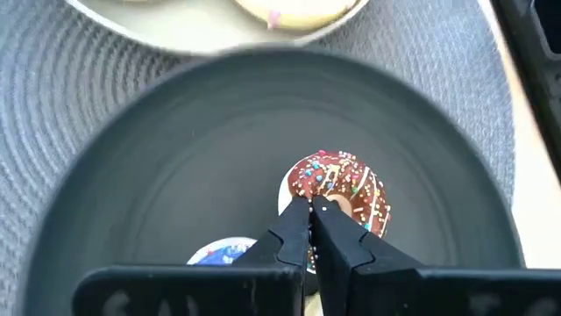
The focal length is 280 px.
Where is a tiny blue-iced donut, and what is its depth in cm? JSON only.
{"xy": [219, 254], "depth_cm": 10.9}
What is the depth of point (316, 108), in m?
0.141
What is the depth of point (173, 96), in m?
0.120
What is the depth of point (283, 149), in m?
0.139
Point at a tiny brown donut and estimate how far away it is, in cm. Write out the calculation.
Pixel: (331, 175)
Edge pixels: (297, 163), (389, 206)
Size in pixels = √((389 − 297)² + (206 − 163)²) = 102 px
Real size ≈ 4.2 cm
Depth = focal length × real size / size in pixels = 280 × 4.2 / 102 = 11.5 cm
